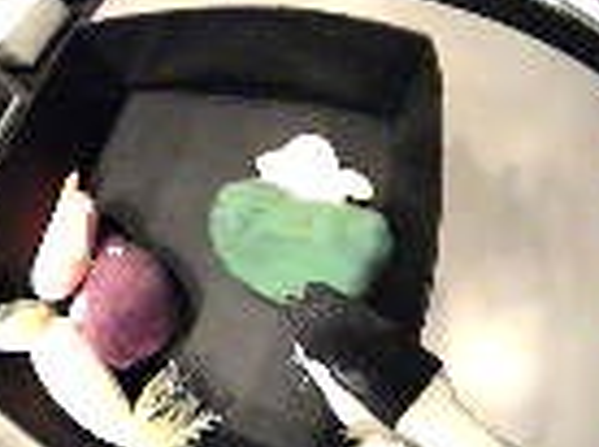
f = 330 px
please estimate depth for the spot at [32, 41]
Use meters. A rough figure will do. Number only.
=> 1.20
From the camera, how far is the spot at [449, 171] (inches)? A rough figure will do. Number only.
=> 15
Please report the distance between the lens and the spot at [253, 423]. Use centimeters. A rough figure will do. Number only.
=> 28
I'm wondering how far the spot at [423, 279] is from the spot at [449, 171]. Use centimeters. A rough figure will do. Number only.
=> 22
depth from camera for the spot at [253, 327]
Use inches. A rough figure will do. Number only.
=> 12
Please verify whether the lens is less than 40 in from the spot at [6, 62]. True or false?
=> False.
